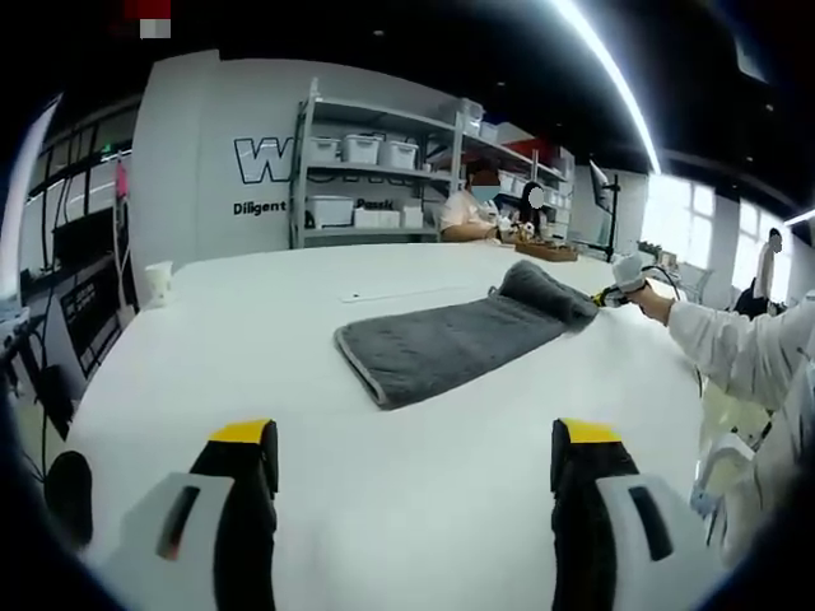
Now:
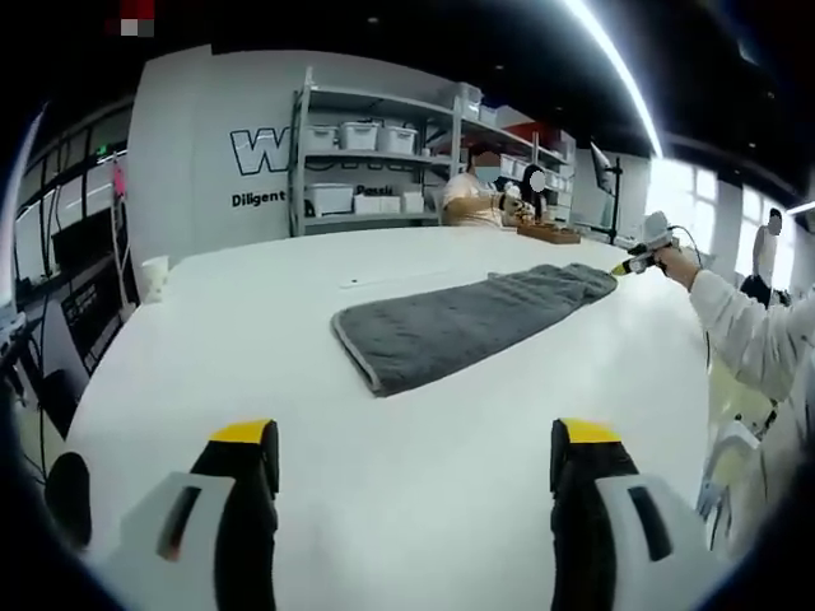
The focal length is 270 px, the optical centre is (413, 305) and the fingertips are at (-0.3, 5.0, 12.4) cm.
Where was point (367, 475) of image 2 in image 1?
[372, 483]
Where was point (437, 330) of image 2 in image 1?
[437, 347]
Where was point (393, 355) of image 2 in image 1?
[395, 370]
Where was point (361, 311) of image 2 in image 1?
[363, 326]
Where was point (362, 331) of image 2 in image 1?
[365, 346]
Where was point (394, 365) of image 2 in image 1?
[399, 381]
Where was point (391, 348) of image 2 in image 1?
[393, 363]
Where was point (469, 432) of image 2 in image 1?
[469, 444]
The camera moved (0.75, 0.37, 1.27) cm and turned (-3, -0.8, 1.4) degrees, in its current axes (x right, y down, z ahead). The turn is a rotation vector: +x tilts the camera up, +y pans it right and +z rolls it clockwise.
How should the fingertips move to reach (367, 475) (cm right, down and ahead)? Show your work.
Match in image 1: (372, 483)
Lens distortion: too large to triangulate
Depth ≈ 15.4 cm
Right of the camera ≈ -3.1 cm
Down from the camera ≈ 11.4 cm
From the fingertips = (right, down, depth) − fingertips = (-3.1, 11.4, 15.4) − (-0.3, 5.0, 12.4) = (-2.8, 6.4, 3.0) cm
Between the fingers? no
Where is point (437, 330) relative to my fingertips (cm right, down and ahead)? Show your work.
Match in image 1: (437, 347)
Lens distortion: small
With the camera's turn undone = (437, 347) rotated by (3, 0.8, -1.4) degrees = (441, 332)
Disparity in x = 441 − 437 = 4 px, too small to triangulate
Depth ≈ 32.8 cm
Right of the camera = (x − centre x) × depth ÷ focal length = (437 − 413) × 32.8 ÷ 270 = 2.9 cm
Down from the camera = (y − centre y) × depth ÷ focal length = (330 − 305) × 32.8 ÷ 270 = 3.0 cm
From the fingertips = (right, down, depth) − fingertips = (2.9, 3.0, 32.8) − (-0.3, 5.0, 12.4) = (3.2, -2.0, 20.4) cm
Between the fingers? no
